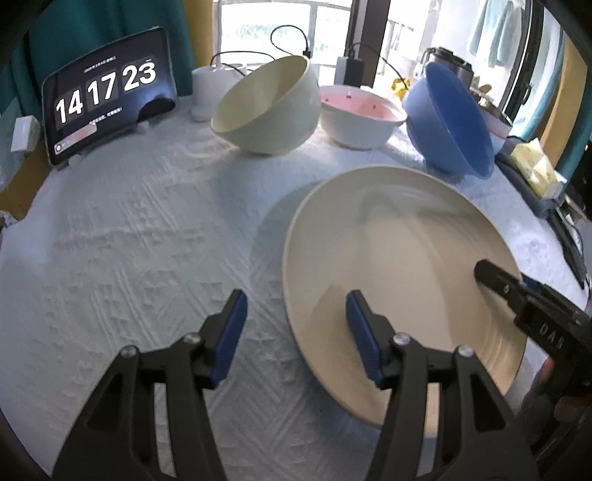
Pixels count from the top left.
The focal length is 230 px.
Input: How far does the large cream plate @ 400,259 sit from point 457,227?
Output: I'd say 7.2 cm.
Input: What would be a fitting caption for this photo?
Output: Black grippers reach toward a table set with a cream plate, several bowls and a digital clock display.
Input: Depth difference? point 257,234 vs. point 413,282.
Output: I'd say 2.6 cm.
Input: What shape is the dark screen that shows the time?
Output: It is a rectangle with rounded corners.
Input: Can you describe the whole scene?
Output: A table with a pale, textured covering holds a cream plate held upright by a black gripper, with cream, pink-lined and blue bowls behind it. A dark screen displaying white digits stands at the left, and another black gripper is in the foreground. Windows and teal curtains are in the background.
Input: What depth would a depth sensor at the camera report for the large cream plate @ 400,259?
Output: 15.6 cm, roughly.
